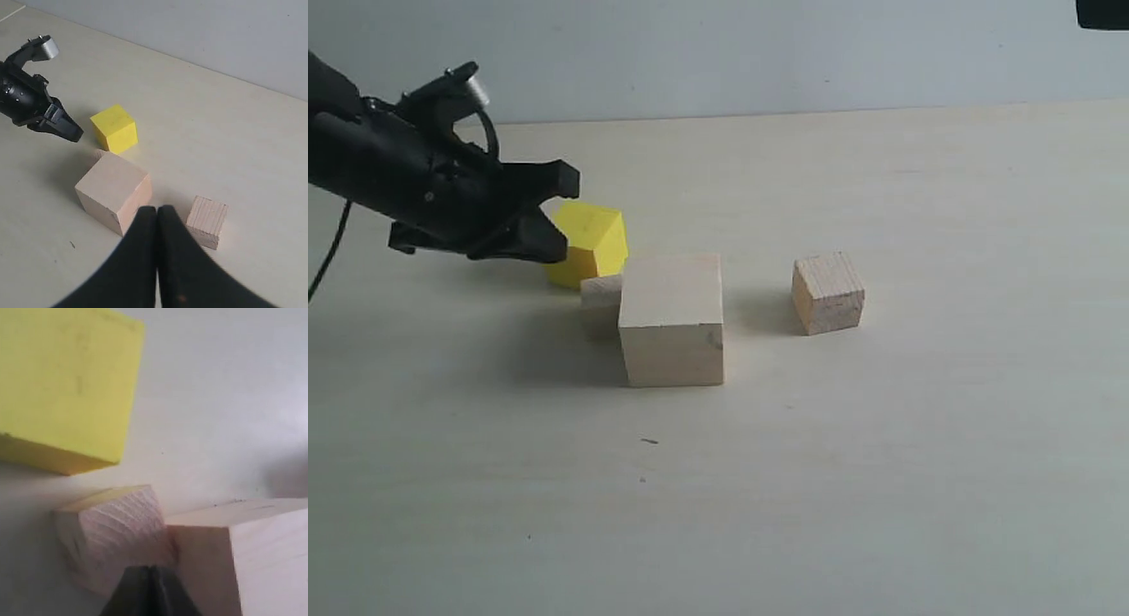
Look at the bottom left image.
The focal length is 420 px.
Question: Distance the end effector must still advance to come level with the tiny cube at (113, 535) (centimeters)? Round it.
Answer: 6 centimeters.

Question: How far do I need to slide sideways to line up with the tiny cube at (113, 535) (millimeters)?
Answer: Left by 17 millimeters.

